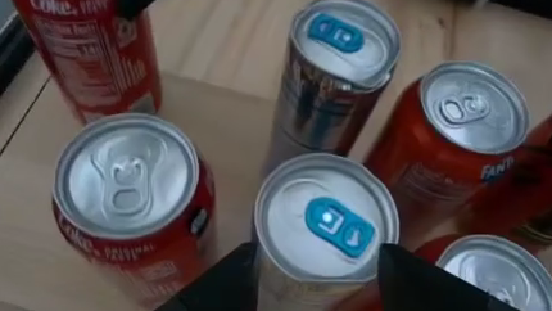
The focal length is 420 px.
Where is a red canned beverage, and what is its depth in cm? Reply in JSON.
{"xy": [94, 45], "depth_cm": 21.9}
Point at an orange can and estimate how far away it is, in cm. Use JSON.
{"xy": [488, 260], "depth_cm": 17.0}
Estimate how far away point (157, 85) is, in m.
0.285
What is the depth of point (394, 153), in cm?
21.4
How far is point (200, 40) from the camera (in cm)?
41.0
